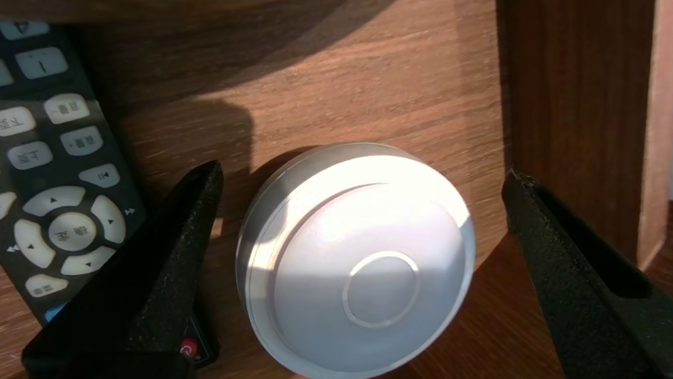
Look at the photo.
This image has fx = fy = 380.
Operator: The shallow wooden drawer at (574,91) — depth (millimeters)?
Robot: about 148 mm
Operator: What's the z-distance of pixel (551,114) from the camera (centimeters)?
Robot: about 16.1 cm
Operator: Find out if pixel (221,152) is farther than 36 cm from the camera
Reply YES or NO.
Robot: NO
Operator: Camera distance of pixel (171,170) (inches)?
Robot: about 5.6 in
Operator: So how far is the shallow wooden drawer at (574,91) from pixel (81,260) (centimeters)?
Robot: about 19.0 cm
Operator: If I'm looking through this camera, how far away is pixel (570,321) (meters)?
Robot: about 0.082 m
